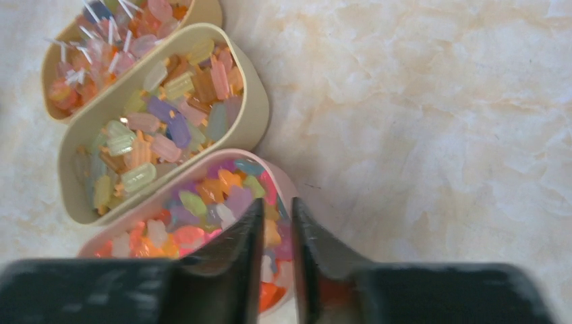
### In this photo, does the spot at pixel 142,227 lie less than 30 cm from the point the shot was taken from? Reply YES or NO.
YES.

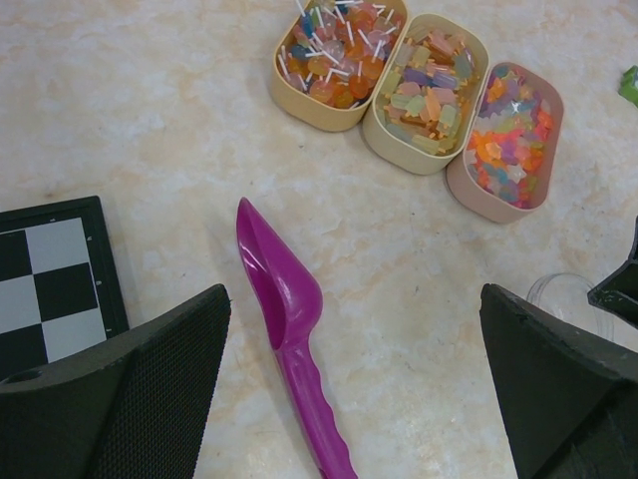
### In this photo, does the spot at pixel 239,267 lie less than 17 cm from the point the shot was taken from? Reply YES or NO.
NO.

